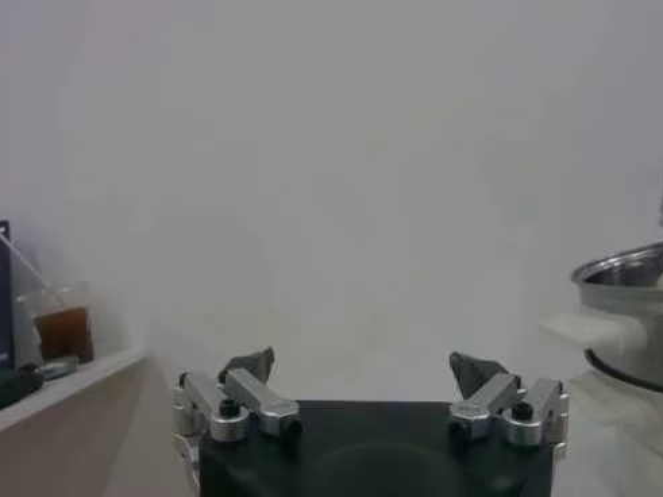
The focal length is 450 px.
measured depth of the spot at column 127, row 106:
75.9cm
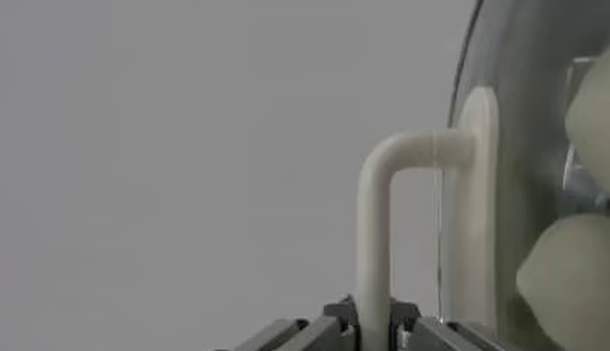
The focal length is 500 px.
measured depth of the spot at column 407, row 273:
51.2cm
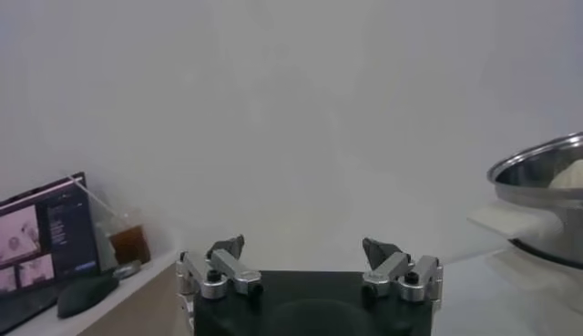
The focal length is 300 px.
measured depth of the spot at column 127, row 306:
80.0cm
